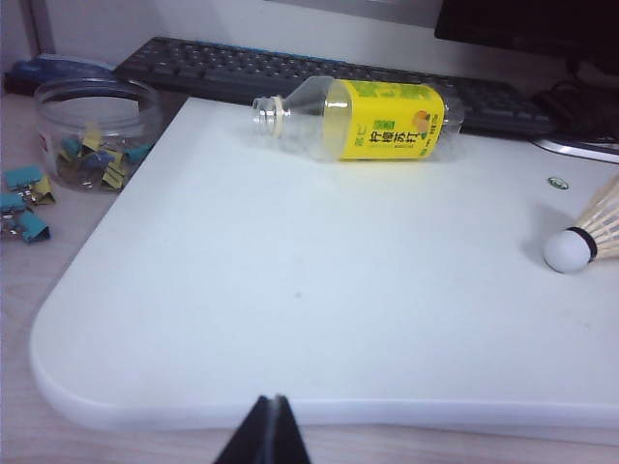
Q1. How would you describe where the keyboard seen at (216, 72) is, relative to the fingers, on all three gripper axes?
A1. 0.10 metres to the left, 0.01 metres up, 0.40 metres forward

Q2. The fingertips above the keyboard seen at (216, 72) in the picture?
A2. no

